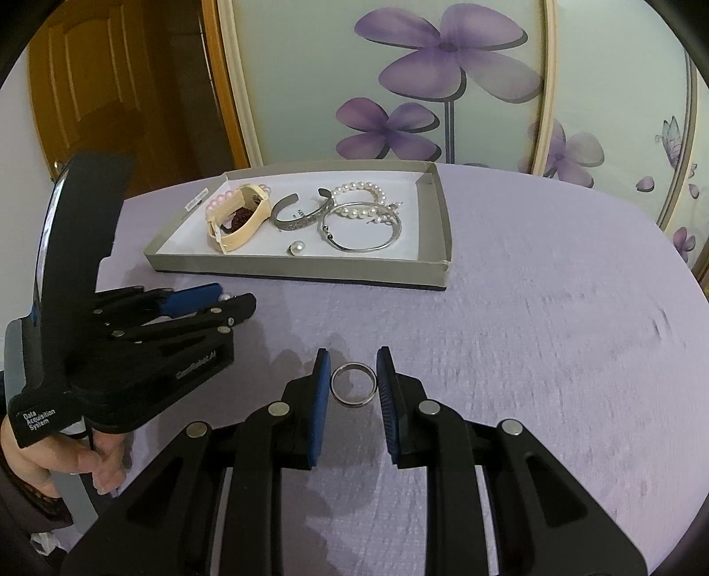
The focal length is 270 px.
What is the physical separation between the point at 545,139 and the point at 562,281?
0.615 metres

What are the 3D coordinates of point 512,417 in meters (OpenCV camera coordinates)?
(0.090, 0.074, 0.123)

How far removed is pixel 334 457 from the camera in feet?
0.398

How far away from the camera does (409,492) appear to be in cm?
10.5

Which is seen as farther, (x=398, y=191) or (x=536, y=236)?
(x=398, y=191)

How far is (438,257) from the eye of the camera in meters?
0.207

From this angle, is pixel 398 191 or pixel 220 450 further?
pixel 398 191

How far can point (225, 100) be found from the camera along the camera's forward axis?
55.7cm

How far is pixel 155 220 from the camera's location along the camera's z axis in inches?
13.33

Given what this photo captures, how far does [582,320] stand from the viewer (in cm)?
15.8

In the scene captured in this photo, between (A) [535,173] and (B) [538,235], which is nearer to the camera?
(B) [538,235]

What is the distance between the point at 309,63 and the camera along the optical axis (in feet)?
1.643

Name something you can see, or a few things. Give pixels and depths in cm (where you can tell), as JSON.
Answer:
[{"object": "silver ring", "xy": [353, 383]}, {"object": "tray", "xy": [301, 269], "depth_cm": 20.0}, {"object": "wooden door", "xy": [89, 89]}]

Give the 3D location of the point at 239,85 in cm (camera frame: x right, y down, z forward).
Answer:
(-30.6, -54.2, 53.5)

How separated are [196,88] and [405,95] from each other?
194.3 centimetres

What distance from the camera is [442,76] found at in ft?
1.602

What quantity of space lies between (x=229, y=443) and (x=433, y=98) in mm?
734

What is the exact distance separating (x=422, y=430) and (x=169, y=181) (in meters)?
1.908
